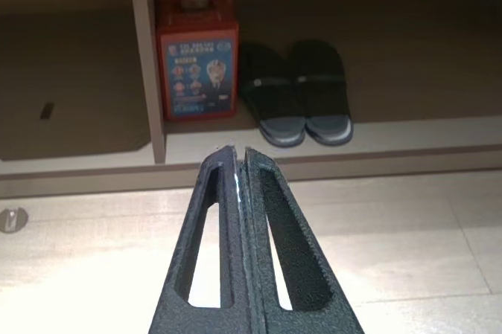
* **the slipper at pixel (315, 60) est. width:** 0.097 metres.
